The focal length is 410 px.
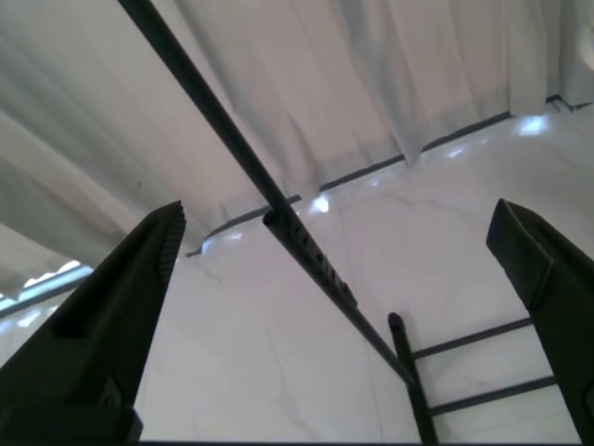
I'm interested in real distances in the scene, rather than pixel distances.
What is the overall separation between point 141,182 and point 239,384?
0.744 m

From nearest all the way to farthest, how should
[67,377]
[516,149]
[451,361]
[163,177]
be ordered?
[67,377] → [451,361] → [516,149] → [163,177]

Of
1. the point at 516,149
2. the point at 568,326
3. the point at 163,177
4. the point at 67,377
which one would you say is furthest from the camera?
the point at 163,177

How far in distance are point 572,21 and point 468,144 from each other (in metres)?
0.440

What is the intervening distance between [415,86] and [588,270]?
125.2 centimetres

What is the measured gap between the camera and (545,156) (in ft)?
3.980

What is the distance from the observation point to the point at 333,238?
4.571 feet

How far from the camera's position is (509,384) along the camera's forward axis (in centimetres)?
91.2

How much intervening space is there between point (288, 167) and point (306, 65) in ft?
1.196

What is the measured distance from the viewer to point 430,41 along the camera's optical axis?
1.182 metres

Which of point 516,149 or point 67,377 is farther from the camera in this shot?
point 516,149

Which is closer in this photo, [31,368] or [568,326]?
[31,368]

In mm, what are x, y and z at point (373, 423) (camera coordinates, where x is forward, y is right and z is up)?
(997, 192, -502)

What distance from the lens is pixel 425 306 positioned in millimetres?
1113

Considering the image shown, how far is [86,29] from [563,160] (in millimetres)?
1381

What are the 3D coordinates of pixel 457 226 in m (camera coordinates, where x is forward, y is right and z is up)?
(1.210, 0.489, -0.009)

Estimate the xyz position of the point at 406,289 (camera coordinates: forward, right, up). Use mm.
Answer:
(1167, 322, -194)

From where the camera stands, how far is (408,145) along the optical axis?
137.3 cm

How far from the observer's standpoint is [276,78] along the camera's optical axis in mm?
1215

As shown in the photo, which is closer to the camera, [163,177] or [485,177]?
[485,177]

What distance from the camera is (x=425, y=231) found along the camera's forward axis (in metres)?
1.252

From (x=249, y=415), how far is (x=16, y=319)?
1.403 metres

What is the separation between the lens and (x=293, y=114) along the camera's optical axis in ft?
4.331
